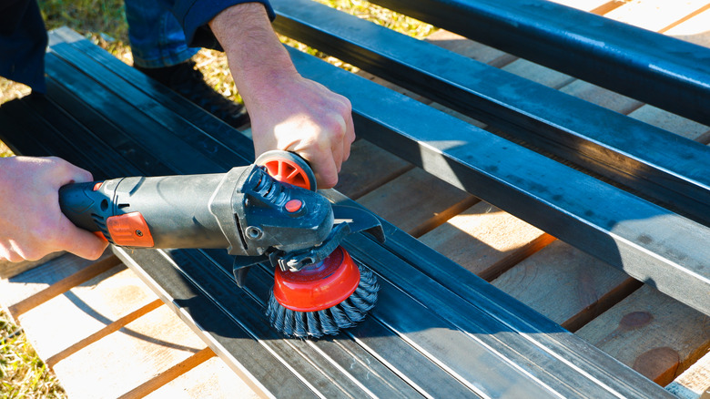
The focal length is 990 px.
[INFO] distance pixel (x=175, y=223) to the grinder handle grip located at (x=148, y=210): 3 centimetres
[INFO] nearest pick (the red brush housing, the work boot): the red brush housing
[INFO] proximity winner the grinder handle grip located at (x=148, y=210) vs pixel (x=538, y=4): the grinder handle grip located at (x=148, y=210)
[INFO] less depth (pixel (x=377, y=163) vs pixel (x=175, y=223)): pixel (x=175, y=223)
